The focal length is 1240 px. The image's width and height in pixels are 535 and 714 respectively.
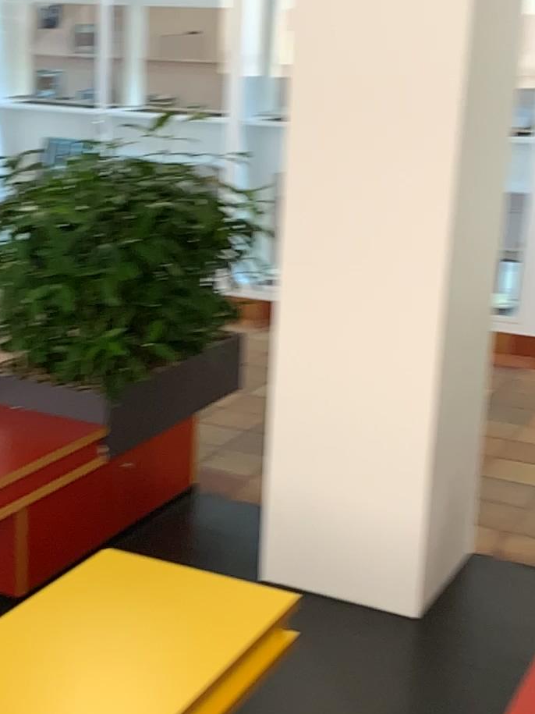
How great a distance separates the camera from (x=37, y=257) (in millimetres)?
3761

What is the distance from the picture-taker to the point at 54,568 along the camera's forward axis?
3764mm

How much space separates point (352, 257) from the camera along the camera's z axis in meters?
3.47

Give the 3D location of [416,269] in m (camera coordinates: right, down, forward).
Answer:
(0.40, -0.24, 3.40)

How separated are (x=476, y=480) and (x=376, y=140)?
6.19 feet

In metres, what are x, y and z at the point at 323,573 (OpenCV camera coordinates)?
(0.17, 0.65, 3.74)

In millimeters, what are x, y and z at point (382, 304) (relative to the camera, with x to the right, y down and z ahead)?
(316, -144, 3459)

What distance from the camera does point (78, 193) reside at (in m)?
3.85

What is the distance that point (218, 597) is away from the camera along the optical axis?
270 centimetres

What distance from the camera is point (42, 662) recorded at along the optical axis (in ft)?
7.80

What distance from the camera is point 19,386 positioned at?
13.1 feet

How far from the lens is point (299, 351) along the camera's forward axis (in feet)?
11.9

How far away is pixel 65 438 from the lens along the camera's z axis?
3.77 meters
